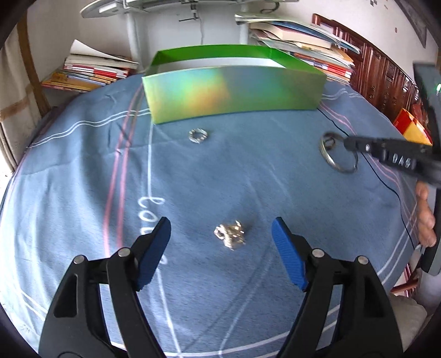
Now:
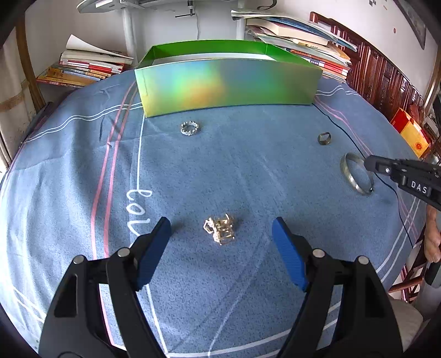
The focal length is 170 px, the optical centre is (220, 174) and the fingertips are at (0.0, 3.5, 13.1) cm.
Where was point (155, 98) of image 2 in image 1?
[164, 105]
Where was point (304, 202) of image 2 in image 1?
[310, 208]
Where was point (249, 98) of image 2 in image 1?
[256, 105]
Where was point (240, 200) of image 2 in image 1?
[249, 207]
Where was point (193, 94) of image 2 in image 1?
[201, 101]
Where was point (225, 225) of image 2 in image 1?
[235, 232]
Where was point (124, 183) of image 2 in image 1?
[136, 190]
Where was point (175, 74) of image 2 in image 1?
[183, 82]
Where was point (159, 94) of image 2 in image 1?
[167, 101]
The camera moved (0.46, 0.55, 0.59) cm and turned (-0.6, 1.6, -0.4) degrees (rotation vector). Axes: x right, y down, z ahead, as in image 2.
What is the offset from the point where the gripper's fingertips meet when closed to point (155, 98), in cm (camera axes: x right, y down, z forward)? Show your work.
Match in image 1: (164, 105)
Lens distortion: too large to triangulate
Depth ≈ 18.9 cm
Right of the camera ≈ -8.2 cm
Down from the camera ≈ -9.7 cm
From the fingertips = (right, down, depth) - fingertips = (-8.2, -9.7, 18.9) - (0.0, 3.5, 13.1) = (-8.2, -13.2, 5.8) cm
Between the fingers? no
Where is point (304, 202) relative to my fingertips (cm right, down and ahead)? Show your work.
Match in image 1: (310, 208)
Lens distortion: too large to triangulate
Depth ≈ 13.9 cm
Right of the camera ≈ 7.6 cm
Down from the camera ≈ 2.5 cm
From the fingertips = (right, down, depth) - fingertips = (7.6, 2.5, 13.9) - (0.0, 3.5, 13.1) = (7.6, -1.0, 0.8) cm
Between the fingers? no
